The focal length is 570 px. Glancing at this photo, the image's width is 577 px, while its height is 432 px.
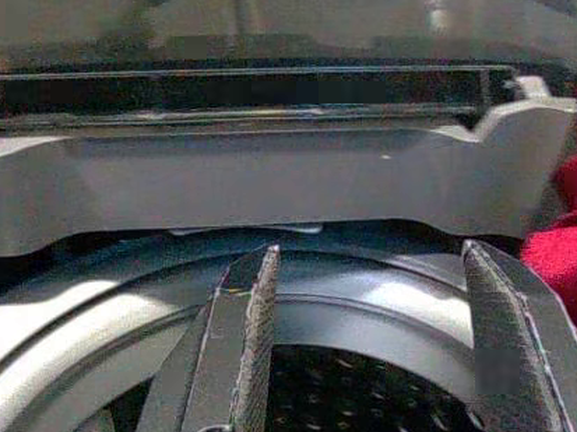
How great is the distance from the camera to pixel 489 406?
3.54 inches

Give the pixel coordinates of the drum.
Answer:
[365,396]

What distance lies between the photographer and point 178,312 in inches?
15.37

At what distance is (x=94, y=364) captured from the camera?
0.378m

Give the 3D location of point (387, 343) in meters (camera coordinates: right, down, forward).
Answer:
(0.076, 0.097, 0.441)

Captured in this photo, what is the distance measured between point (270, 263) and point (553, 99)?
0.875ft

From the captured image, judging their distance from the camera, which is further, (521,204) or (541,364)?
(521,204)

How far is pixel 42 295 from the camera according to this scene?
0.365 m

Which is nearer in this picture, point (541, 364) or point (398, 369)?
point (541, 364)

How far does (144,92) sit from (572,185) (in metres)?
0.237

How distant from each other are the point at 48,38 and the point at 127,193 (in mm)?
97

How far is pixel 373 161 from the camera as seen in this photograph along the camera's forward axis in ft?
1.098

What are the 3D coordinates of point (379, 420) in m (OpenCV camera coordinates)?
(0.081, 0.181, 0.513)

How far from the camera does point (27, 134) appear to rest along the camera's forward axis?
0.314 meters

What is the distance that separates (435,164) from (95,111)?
0.650 feet

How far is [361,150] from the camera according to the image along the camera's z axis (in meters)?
0.331

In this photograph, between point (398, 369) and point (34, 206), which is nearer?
point (34, 206)

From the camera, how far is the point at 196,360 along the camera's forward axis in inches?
3.16
